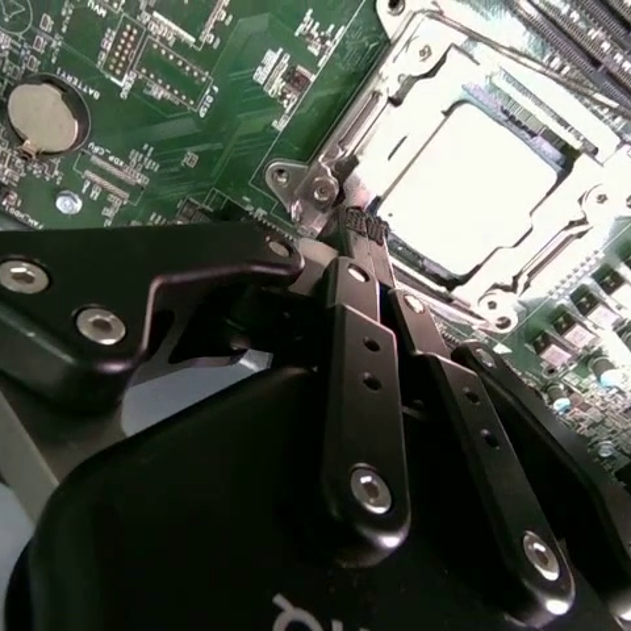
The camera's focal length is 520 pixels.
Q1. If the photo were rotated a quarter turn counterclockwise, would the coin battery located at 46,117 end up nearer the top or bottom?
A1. bottom

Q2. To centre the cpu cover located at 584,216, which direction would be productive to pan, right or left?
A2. right

